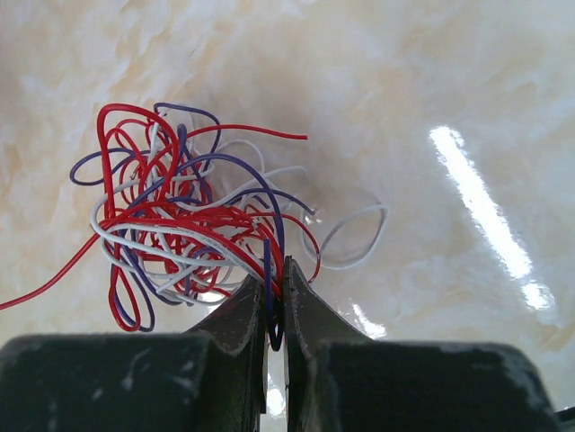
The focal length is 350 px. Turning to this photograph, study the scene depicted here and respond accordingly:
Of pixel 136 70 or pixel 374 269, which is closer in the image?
pixel 374 269

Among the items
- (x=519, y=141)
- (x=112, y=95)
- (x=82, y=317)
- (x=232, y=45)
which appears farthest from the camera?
(x=82, y=317)

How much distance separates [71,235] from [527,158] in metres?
0.268

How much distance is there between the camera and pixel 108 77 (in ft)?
0.698

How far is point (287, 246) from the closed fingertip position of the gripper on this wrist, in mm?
46

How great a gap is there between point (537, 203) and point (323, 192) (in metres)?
0.100

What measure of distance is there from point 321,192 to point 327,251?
1.25 inches

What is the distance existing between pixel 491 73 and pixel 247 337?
16.3 cm

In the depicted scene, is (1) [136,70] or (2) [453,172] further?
(1) [136,70]

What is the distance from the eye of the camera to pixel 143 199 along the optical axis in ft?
0.513

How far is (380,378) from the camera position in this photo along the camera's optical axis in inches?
1.24

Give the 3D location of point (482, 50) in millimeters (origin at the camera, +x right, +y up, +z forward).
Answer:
(89, 77, 160)

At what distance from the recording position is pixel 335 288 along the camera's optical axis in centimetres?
19.0

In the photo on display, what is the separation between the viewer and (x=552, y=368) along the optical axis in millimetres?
166

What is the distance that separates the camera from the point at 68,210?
23.1cm

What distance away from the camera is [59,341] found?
0.033 metres

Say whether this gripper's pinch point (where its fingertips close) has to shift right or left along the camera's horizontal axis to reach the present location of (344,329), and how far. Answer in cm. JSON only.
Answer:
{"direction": "right", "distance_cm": 1.7}

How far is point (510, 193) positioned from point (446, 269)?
0.152 feet

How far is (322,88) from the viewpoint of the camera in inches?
7.10

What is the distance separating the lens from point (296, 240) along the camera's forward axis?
19.2cm

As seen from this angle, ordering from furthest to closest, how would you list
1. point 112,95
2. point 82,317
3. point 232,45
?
point 82,317, point 112,95, point 232,45

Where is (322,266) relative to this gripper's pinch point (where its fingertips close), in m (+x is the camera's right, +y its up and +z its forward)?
(0.022, -0.006, 0.041)

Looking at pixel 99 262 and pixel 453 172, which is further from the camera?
pixel 99 262

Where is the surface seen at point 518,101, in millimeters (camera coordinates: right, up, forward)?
(105, 53, 158)

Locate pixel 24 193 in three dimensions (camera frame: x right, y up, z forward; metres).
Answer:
(-0.181, 0.018, 0.240)

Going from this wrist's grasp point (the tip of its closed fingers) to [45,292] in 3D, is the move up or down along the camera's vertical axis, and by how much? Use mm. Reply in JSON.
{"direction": "down", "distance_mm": 31}
